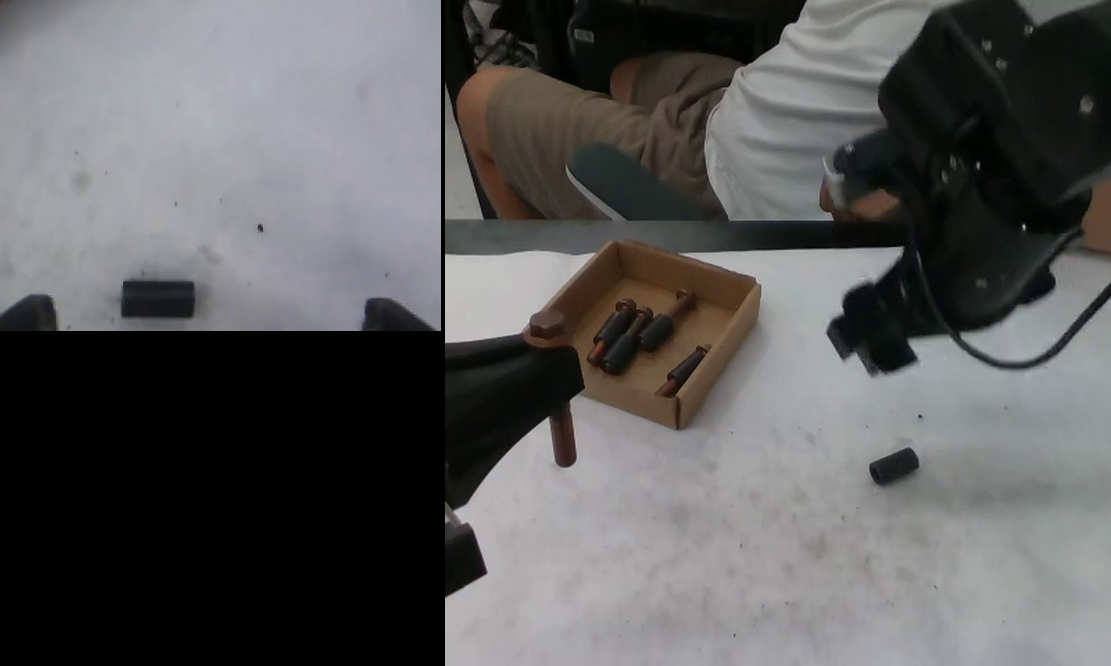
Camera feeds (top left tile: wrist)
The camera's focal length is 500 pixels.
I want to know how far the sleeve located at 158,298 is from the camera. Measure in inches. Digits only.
9.1
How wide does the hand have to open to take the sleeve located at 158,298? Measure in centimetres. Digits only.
1.7
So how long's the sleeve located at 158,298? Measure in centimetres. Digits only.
3.3
